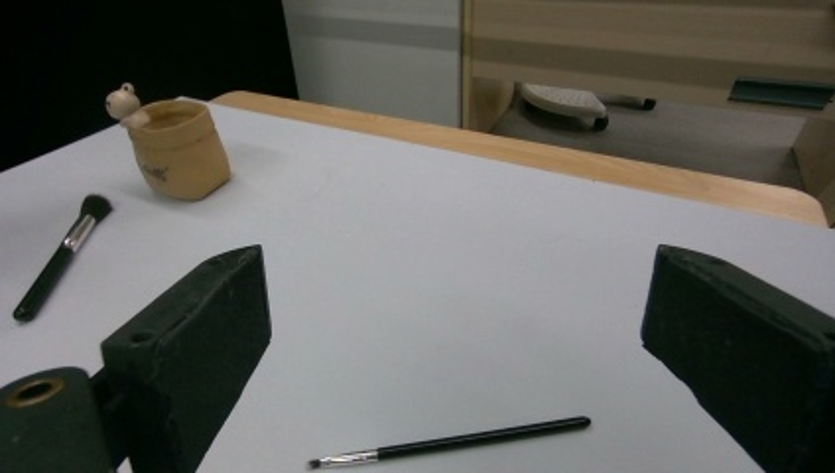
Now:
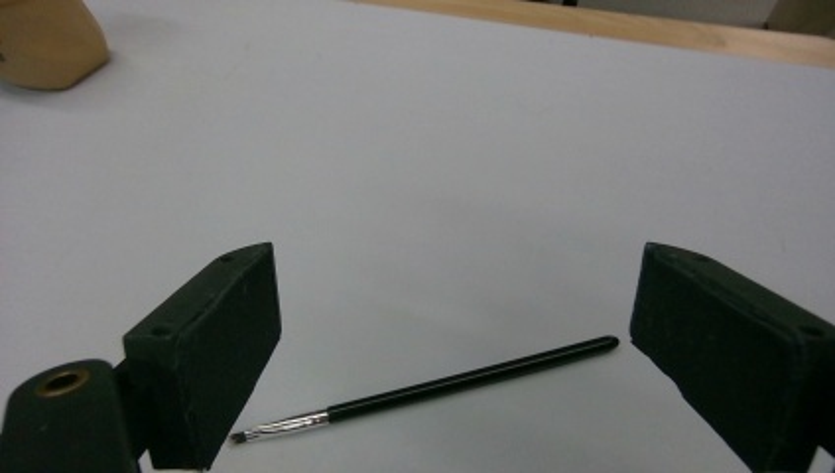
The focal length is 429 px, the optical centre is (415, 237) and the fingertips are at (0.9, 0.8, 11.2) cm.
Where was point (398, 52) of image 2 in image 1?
[443, 185]
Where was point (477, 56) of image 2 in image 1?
[503, 192]
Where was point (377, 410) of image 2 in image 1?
[412, 454]
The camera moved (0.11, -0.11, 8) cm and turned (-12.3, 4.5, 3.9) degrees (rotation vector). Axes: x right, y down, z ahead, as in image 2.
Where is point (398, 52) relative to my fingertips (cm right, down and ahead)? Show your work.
Same point in image 1: (443, 185)
Lens distortion: small
With the camera's turn undone = (443, 185) rotated by (12.3, -4.5, -3.9) degrees = (403, 87)
Disparity in y = 87 - 52 = 35 px
Pixels from centre = 87 - 237 = -150 px
Depth = (focal length × move down - pixels from centre × move ahead) / disparity = (429 × (-0.11) - (-150) × 8) / 35 = (-47.19 - (-1200)) / 35 = 1152.81 / 35 = 32.9 cm
Right of the camera = (x - centre x) × depth / focal length = (398 - 415) × 32.9 / 429 = -1.3 cm
Down from the camera = (y - centre y) × depth / focal length = (52 - 237) × 32.9 / 429 = -14.2 cm
Offset = (right, down, depth) - fingertips = (-1.3, -14.2, 32.9) - (0.9, 0.8, 11.2) = (-2.2, -15.0, 21.7) cm
Between the fingers? no
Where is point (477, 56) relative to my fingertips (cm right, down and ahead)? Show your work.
Same point in image 1: (503, 192)
Lens distortion: small
With the camera's turn undone = (503, 192) rotated by (12.3, -4.5, -3.9) degrees = (465, 91)
Disparity in y = 91 - 56 = 35 px
Pixels from centre = 91 - 237 = -146 px
Depth = (focal length × move down - pixels from centre × move ahead) / disparity = (429 × (-0.11) - (-146) × 8) / 35 = (-47.19 - (-1168)) / 35 = 1120.81 / 35 = 32.0 cm
Right of the camera = (x - centre x) × depth / focal length = (477 - 415) × 32.0 / 429 = 4.6 cm
Down from the camera = (y - centre y) × depth / focal length = (56 - 237) × 32.0 / 429 = -13.5 cm
Offset = (right, down, depth) - fingertips = (4.6, -13.5, 32.0) - (0.9, 0.8, 11.2) = (3.7, -14.3, 20.8) cm
Between the fingers? no
